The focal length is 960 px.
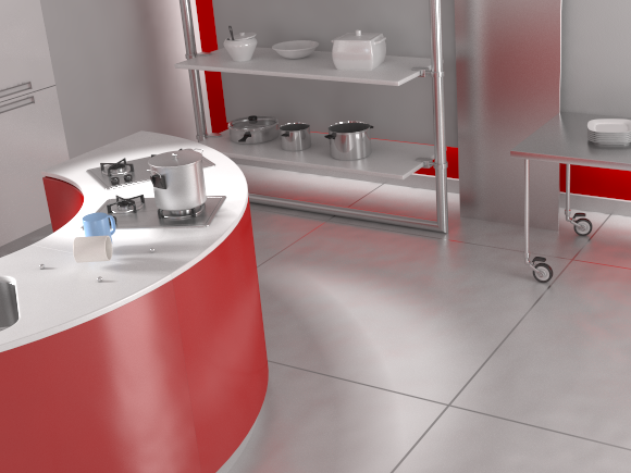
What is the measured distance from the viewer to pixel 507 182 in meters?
5.34

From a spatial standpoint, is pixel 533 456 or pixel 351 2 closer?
pixel 533 456

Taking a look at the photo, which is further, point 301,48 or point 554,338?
point 301,48

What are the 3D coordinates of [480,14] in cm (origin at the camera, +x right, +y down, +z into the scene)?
(88, -118, 506)

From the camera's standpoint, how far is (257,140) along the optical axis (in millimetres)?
5821

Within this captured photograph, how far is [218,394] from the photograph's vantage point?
10.9 feet

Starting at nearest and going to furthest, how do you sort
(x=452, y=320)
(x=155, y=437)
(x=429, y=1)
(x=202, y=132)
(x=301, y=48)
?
(x=155, y=437) → (x=452, y=320) → (x=429, y=1) → (x=301, y=48) → (x=202, y=132)

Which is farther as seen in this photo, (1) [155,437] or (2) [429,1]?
(2) [429,1]

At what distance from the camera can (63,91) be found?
18.7 feet

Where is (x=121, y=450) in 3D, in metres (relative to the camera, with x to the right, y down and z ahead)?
(-0.58, 0.65, 2.99)

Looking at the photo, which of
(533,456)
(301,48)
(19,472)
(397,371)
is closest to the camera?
(19,472)

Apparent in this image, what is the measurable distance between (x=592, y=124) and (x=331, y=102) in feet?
6.01

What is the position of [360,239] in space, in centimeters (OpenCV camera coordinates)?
(25, 2, 540)

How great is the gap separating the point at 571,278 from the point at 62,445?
2.76 meters

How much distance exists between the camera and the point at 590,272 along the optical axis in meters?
4.76

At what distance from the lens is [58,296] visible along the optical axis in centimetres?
292

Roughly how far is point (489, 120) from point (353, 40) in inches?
34.1

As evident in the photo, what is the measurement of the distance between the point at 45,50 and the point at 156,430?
3144 millimetres

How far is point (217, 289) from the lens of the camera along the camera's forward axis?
3.25m

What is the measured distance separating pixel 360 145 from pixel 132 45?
171 cm

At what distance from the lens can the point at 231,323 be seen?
3.37 metres

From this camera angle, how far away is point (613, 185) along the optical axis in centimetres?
539

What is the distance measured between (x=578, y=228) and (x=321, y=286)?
1.46 meters
